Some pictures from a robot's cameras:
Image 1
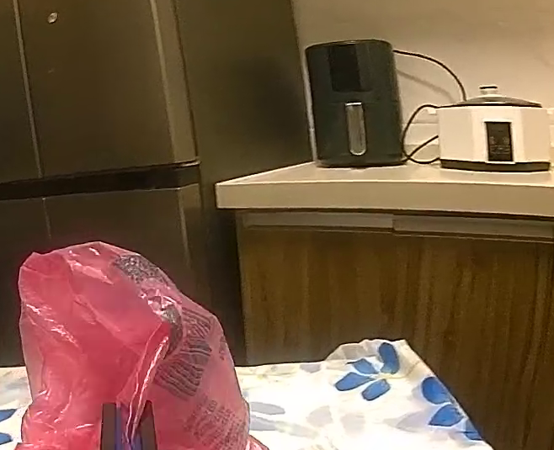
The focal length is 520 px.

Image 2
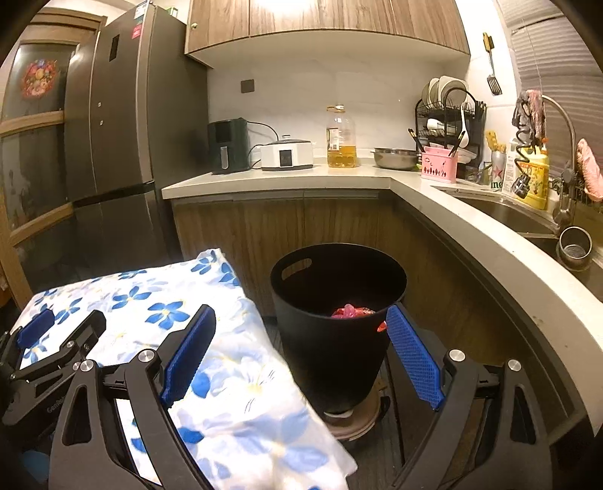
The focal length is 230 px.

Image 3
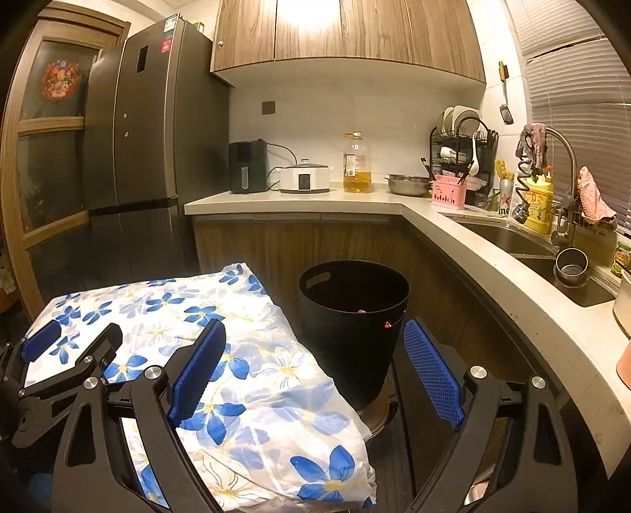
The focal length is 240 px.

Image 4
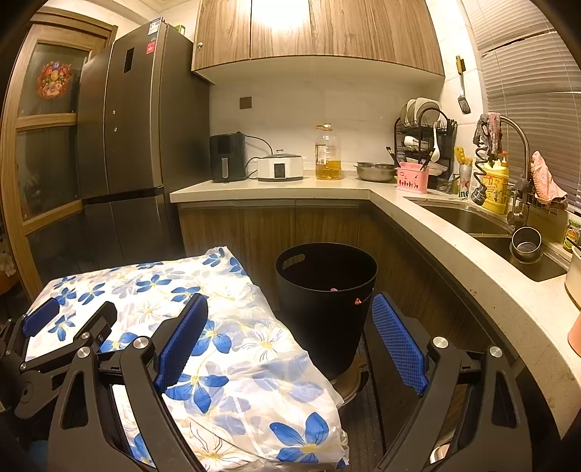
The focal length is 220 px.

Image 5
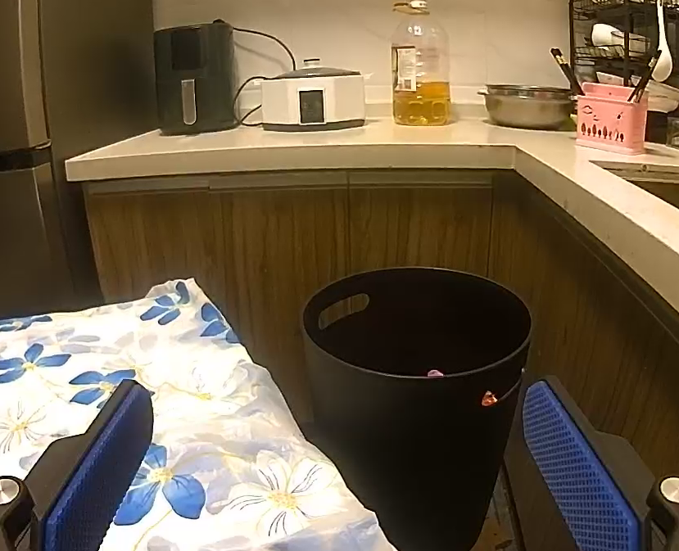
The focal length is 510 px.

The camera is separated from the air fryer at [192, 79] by 120.0 centimeters.
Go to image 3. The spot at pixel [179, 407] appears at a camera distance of 6.4 centimeters.
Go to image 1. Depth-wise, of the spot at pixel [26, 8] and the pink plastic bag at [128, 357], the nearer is the pink plastic bag at [128, 357].
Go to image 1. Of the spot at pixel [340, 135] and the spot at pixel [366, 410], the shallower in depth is the spot at pixel [366, 410].
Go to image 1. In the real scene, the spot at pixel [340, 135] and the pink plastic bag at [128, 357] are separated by 109.5 centimeters, point to point.
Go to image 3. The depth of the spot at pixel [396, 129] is 131.2 centimeters.
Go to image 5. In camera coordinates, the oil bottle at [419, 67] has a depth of 120.2 centimeters.
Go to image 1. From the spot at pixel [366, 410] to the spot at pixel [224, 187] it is 61.5 centimeters.
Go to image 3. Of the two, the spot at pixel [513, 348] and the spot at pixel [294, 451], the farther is the spot at pixel [513, 348].
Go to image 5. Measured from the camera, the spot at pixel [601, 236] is 52.9 centimeters away.
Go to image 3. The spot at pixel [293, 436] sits 24.3 centimeters from the camera.
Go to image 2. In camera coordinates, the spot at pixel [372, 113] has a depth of 118.6 centimeters.
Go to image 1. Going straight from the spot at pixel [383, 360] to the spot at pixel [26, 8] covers 97.7 centimeters.
